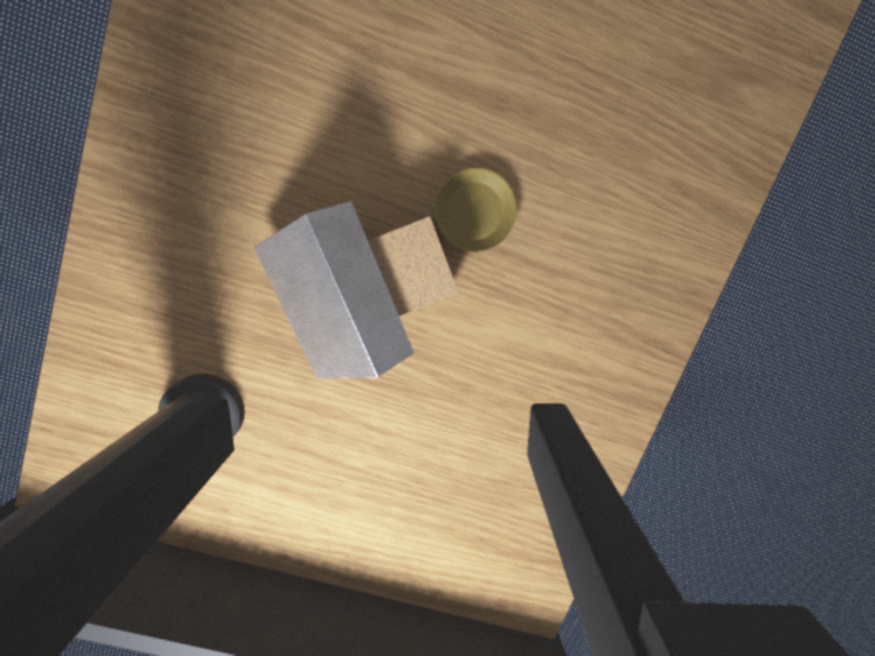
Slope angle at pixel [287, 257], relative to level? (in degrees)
47

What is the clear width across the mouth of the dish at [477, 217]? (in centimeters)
8.6

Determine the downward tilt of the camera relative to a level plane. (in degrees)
78

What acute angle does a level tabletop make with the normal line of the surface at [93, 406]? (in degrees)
90

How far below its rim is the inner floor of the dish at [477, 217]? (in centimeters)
1.2

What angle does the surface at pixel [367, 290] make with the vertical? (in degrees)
47

